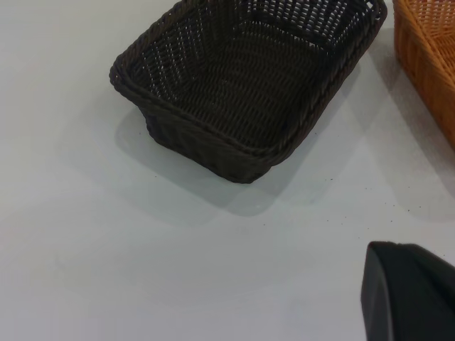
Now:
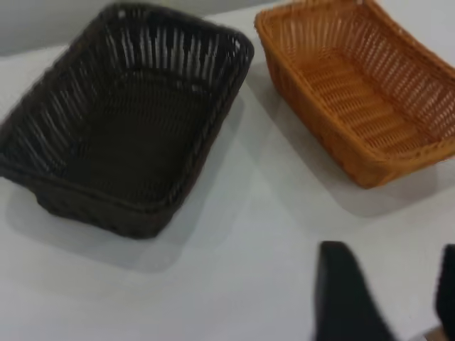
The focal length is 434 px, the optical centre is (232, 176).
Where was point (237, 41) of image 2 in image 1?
[369, 1]
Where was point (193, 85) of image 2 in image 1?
[310, 41]
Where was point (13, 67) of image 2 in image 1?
[139, 0]
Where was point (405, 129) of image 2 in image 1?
out of view
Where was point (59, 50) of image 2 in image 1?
out of view
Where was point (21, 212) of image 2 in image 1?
[131, 136]
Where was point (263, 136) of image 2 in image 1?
[375, 106]
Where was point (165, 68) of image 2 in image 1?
[285, 20]
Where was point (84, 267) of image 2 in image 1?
[181, 198]
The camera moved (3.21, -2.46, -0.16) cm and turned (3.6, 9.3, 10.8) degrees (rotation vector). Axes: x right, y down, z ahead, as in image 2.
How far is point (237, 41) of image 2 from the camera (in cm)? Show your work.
Match in image 1: (369, 1)
Lens distortion: small
With the camera's turn undone = (369, 1) rotated by (-3.6, -9.3, -10.8) degrees = (262, 22)
Shift in x = 262 - 237 = 25 px
Pixels from centre = 262 - 232 = 30 px
Depth = (focal length × move right - pixels from centre × move ahead) / shift = (434 × 3.21 - 30 × (-0.16)) / 25 = (1393.14 - (-4.8)) / 25 = 1397.94 / 25 = 55.9 cm
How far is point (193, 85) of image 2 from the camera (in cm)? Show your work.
Match in image 1: (310, 41)
Lens distortion: small
With the camera's turn undone = (310, 41) rotated by (-3.6, -9.3, -10.8) degrees = (215, 66)
Shift in x = 215 - 193 = 22 px
Pixels from centre = 215 - 232 = -17 px
Depth = (focal length × move right - pixels from centre × move ahead) / shift = (434 × 3.21 - (-17) × (-0.16)) / 22 = (1393.14 - 2.72) / 22 = 1390.42 / 22 = 63.2 cm
